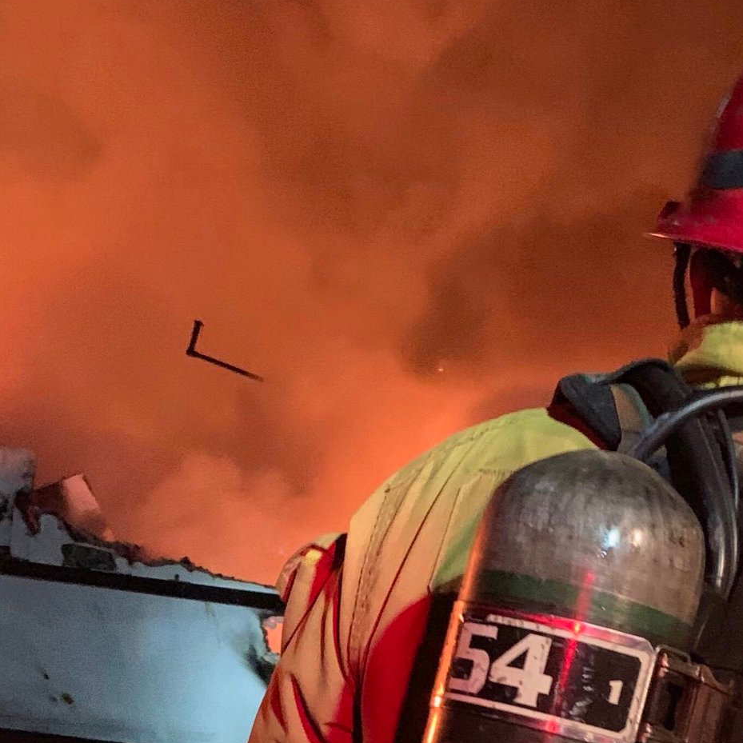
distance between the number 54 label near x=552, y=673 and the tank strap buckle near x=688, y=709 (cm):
9
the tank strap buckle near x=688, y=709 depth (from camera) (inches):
42
